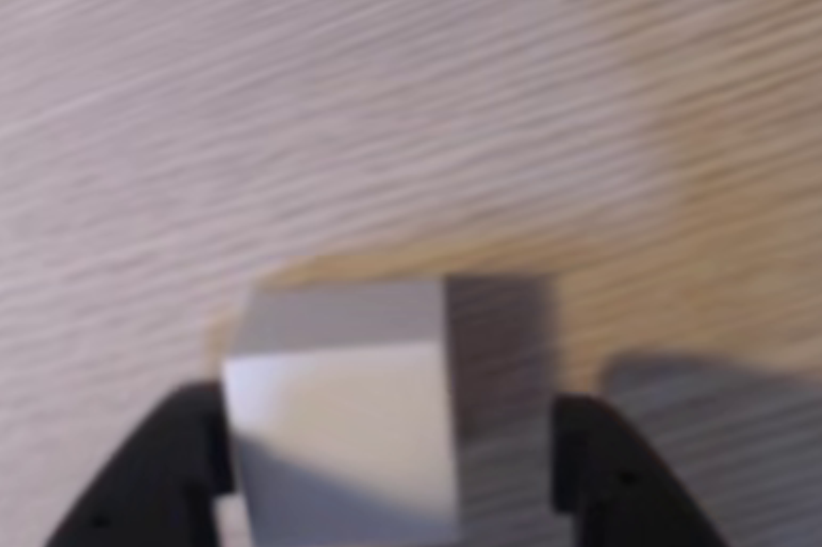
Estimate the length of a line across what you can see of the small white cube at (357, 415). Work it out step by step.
Real size ≈ 2.7 cm
Edge pixels: (231, 424), (452, 410)
Size in the image = √((452 - 231)² + (424 - 410)²) = 221 px
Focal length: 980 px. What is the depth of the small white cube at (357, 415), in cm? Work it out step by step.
Depth = focal length · real size / size in the image = 980 · 2.7 / 221 = 12.0 cm
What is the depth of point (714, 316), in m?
0.148
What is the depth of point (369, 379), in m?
0.115
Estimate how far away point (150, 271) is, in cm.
14.6
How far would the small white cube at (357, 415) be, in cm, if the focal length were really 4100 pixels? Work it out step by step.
Depth = focal length · real size / size in the image = 4100 · 2.7 / 221 = 50.1 cm
